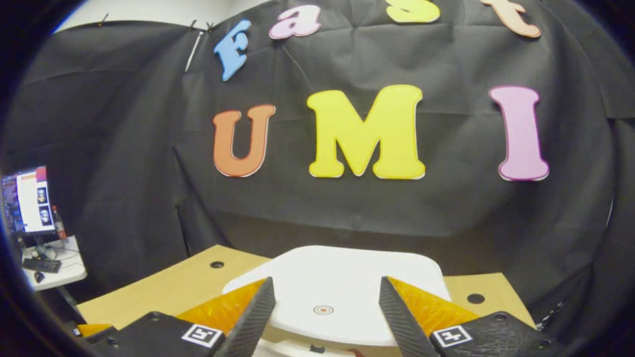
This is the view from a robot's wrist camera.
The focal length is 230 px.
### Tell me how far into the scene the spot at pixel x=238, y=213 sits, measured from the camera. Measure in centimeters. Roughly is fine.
85 centimeters.

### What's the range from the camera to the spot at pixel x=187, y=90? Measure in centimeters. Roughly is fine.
95 centimeters.

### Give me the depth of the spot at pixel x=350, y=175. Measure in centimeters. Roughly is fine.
65 centimeters.

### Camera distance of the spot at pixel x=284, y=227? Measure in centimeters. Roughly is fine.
76 centimeters.

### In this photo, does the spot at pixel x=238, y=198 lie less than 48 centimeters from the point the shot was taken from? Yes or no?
No.

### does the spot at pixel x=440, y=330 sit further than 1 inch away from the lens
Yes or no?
Yes.

